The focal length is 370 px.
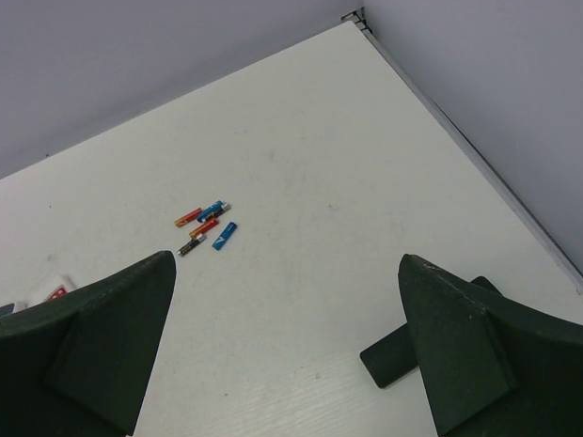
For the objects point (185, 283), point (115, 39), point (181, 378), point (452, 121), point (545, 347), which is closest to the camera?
point (545, 347)

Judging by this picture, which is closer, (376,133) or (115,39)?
(376,133)

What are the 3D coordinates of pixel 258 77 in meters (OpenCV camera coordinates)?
(-0.061, -0.258, 0.674)

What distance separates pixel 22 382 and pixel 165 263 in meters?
0.074

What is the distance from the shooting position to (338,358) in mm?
382

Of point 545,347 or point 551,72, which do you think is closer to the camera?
point 545,347

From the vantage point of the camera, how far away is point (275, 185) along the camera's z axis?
1.727 feet

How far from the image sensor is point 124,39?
630mm

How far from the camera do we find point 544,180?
395mm

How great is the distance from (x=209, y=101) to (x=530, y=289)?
0.574 meters

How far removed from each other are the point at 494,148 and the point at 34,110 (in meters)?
0.779

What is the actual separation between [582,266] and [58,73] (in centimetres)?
81.5

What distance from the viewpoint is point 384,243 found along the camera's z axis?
435 millimetres

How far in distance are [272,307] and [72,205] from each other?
0.418 m

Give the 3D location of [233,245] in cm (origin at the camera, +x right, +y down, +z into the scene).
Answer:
(-7.6, 3.6, 49.1)

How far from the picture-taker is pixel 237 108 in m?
0.641

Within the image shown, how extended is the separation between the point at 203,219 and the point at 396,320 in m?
0.289

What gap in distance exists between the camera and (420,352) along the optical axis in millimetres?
124

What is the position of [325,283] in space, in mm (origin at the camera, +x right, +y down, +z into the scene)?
(40, 75, 429)

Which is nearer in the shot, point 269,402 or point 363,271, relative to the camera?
point 269,402

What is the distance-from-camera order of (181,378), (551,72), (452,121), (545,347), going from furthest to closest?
(452,121) > (181,378) > (551,72) > (545,347)

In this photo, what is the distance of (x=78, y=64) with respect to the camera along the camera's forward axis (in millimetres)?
641

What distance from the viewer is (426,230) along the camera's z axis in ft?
1.408
